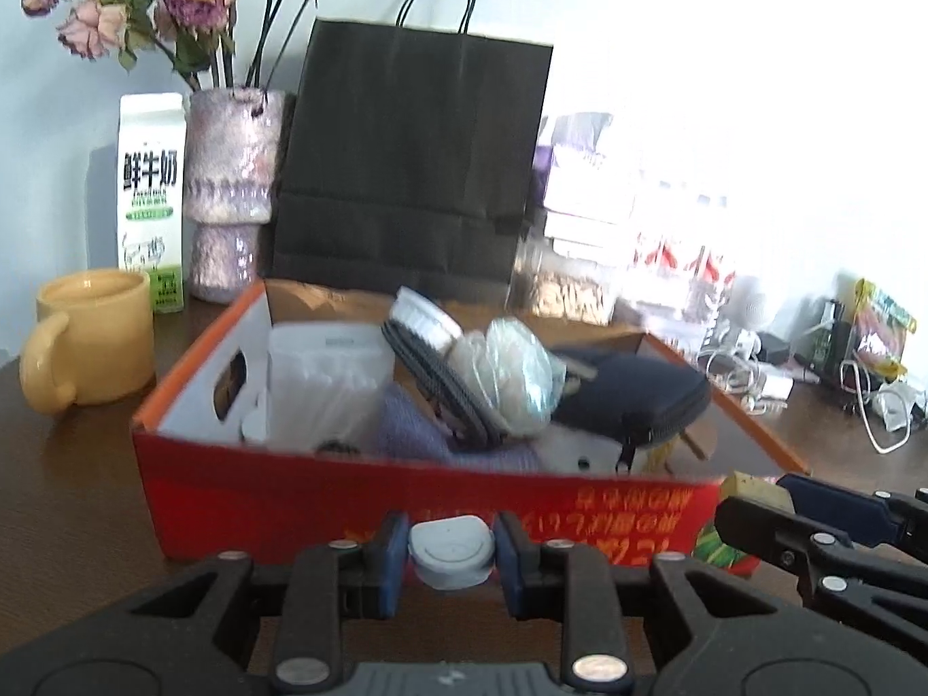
After rotating the frame by 180°, which direction from the tan block at [750, 486], left or right, would you look to find the white pouch? Answer: right
If the camera panned right, would the yellow mug's distance from the centre of the view grow? Answer: yes
If the white pouch and the tan block at [750, 486] swapped places, which way would the tan block at [750, 486] have to move across the image, right or left? Answer: left
